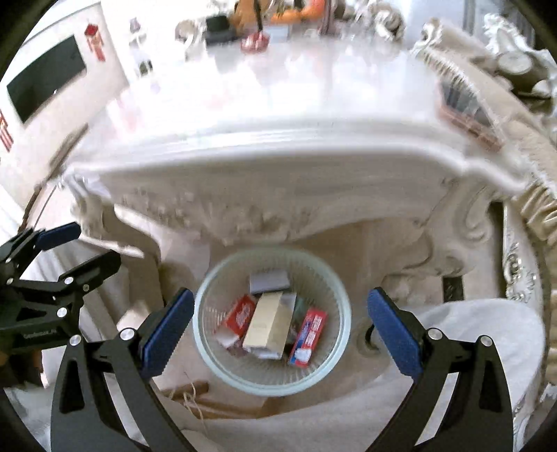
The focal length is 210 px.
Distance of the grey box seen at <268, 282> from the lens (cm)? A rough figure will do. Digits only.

39

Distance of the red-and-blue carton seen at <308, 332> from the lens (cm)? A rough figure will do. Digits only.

33

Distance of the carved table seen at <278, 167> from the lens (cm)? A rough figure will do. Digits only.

15

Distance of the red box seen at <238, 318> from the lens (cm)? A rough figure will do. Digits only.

35

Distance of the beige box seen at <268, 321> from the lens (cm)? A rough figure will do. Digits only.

32

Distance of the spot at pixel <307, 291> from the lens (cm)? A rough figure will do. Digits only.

40

